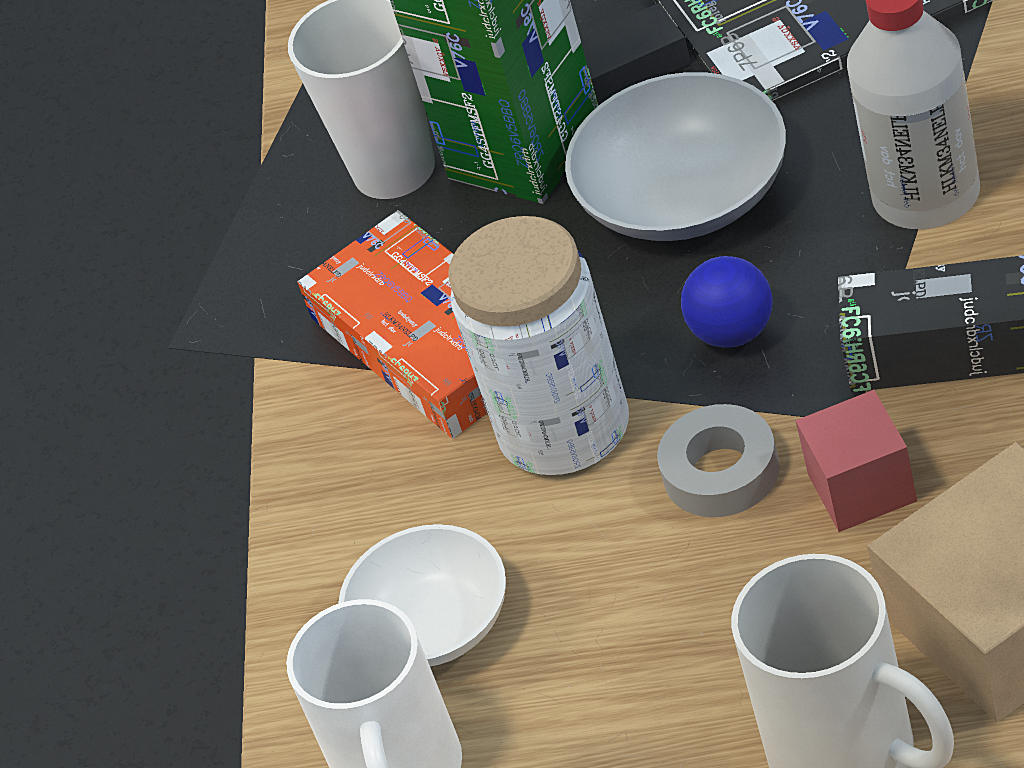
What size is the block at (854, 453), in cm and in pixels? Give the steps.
True span: about 6.2 cm
Opposite edges: (835, 405), (879, 515)
Span in the image = sqrt((879 - 835)^2 + (515 - 405)^2) = 118 px
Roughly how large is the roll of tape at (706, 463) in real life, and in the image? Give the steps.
True span: about 6.2 cm
Opposite edges: (662, 476), (774, 444)
Span in the image = sqrt((774 - 662)^2 + (476 - 444)^2) = 116 px
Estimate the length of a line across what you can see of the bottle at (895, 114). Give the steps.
True span: about 6.2 cm
Opposite edges: (857, 120), (968, 103)
Span in the image = sqrt((968 - 857)^2 + (120 - 103)^2) = 112 px
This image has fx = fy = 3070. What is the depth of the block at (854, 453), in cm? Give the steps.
Distance from the camera = focal length * true span / span in the image = 3070 * 6.2 / 118 = 161.3 cm
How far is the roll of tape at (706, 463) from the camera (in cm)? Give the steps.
Distance from the camera = focal length * true span / span in the image = 3070 * 6.2 / 116 = 164.1 cm
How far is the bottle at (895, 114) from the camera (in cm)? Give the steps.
Distance from the camera = focal length * true span / span in the image = 3070 * 6.2 / 112 = 169.9 cm
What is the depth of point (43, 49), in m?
3.469
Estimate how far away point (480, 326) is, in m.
1.607
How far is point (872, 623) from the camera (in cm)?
148.6
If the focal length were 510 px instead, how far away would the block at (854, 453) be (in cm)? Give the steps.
Distance from the camera = focal length * true span / span in the image = 510 * 6.2 / 118 = 26.8 cm
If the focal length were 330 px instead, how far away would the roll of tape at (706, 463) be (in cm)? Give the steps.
Distance from the camera = focal length * true span / span in the image = 330 * 6.2 / 116 = 17.6 cm
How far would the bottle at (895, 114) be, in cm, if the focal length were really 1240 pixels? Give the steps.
Distance from the camera = focal length * true span / span in the image = 1240 * 6.2 / 112 = 68.6 cm
